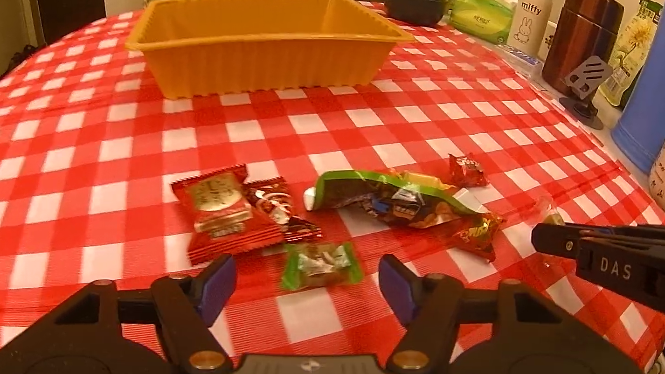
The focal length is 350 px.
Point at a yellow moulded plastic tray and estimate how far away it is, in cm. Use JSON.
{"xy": [239, 41], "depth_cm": 27.2}
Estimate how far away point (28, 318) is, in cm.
13.8
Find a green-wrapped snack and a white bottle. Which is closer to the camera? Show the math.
Green-wrapped snack: at (324, 264), depth ≈ 17.9 cm
White bottle: at (532, 14), depth ≈ 48.6 cm
Compare the depths: 17.9 < 48.6
Closer: green-wrapped snack
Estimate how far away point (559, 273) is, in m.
0.196
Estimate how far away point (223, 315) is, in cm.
16.5
